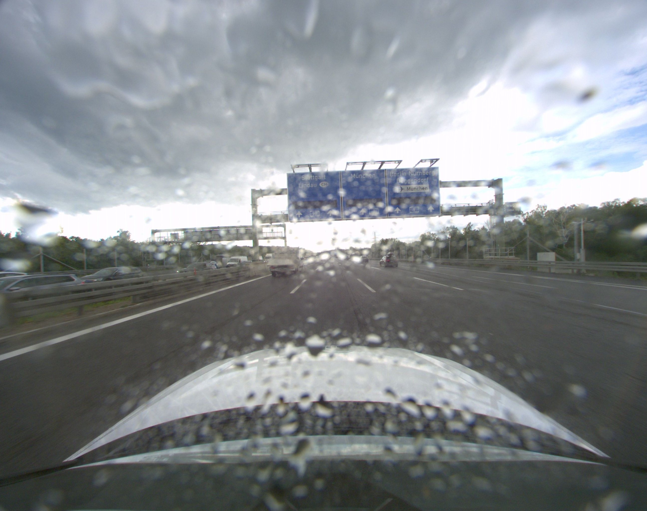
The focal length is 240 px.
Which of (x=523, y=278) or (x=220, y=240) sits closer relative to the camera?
(x=523, y=278)

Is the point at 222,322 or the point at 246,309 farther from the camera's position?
the point at 246,309

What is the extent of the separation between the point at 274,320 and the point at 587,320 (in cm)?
700

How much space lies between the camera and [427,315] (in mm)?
6138

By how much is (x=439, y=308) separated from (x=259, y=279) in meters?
13.5

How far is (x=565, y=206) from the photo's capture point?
232 feet

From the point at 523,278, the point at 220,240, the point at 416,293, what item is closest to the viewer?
the point at 416,293

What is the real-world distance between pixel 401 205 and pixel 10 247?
82084 mm

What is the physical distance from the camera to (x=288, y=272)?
1666 centimetres

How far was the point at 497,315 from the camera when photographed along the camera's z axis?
5.92m

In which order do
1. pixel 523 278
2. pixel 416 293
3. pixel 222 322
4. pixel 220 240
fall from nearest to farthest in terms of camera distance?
pixel 222 322 < pixel 416 293 < pixel 523 278 < pixel 220 240

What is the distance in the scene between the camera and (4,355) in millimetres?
4009

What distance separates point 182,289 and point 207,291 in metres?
1.17

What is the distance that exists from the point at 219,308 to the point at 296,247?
11657 mm

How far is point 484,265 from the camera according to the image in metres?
32.5

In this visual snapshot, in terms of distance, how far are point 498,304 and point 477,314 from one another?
1.72 m

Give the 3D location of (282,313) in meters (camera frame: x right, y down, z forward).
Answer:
(-1.26, 1.60, 6.63)

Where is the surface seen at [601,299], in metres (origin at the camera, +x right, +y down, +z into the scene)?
(8.60, 1.42, 7.61)

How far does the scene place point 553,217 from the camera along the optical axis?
6093 centimetres

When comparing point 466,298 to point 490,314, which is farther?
point 466,298

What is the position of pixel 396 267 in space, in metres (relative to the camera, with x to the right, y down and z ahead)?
(8.87, 1.69, 31.41)

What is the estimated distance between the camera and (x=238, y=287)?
43.0ft

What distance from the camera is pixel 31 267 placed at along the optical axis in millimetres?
57910
